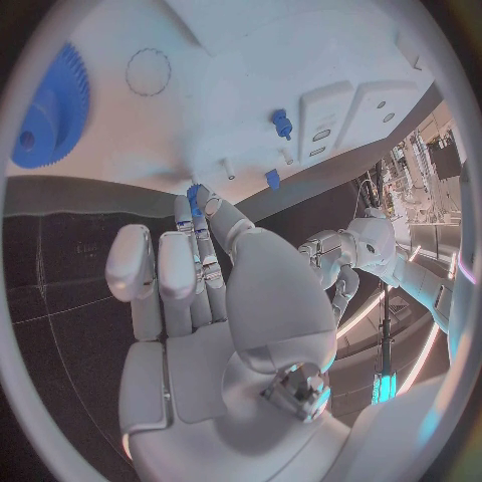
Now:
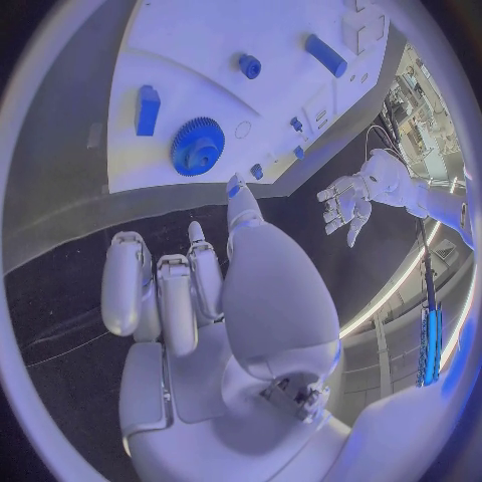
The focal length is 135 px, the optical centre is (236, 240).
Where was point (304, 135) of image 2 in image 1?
[288, 152]
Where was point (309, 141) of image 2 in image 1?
[292, 167]
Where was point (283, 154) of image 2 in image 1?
[247, 169]
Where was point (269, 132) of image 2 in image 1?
[224, 115]
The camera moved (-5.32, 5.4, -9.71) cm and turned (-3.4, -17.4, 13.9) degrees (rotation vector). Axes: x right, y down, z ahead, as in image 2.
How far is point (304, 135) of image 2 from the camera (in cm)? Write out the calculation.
Match in image 1: (288, 152)
Lens distortion: too large to triangulate
Depth ≈ 22.9 cm
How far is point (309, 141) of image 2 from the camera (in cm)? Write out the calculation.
Match in image 1: (292, 167)
Lens distortion: too large to triangulate
Depth ≈ 26.9 cm
